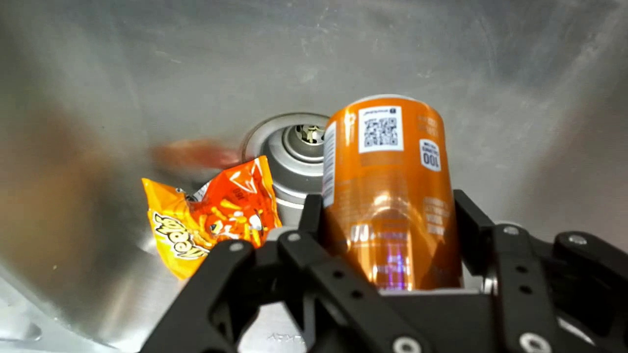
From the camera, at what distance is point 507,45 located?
0.220 meters

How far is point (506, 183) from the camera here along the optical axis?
285 mm

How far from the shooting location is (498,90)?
0.242m

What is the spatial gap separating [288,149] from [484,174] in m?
0.179

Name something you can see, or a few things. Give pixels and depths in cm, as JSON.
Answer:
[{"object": "orange-and-red bag", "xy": [218, 215], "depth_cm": 31.0}, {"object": "sink", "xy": [196, 88], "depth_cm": 26.1}, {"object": "orange can", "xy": [387, 196], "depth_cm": 13.2}]

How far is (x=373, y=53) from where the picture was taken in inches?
9.20

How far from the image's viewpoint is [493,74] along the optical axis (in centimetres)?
23.5

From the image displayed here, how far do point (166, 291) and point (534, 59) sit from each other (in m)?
0.370

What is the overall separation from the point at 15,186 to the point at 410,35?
0.852ft

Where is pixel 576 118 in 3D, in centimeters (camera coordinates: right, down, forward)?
(16.1, -3.3, 22.3)

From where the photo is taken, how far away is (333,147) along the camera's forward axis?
156 mm

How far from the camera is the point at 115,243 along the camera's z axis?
33.4 centimetres

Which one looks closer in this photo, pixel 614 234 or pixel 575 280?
pixel 575 280

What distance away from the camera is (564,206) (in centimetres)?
23.3

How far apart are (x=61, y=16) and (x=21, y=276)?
0.549 feet

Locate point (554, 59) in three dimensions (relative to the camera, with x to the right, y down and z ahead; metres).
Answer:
(0.145, -0.069, 0.219)

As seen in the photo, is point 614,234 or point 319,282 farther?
point 614,234
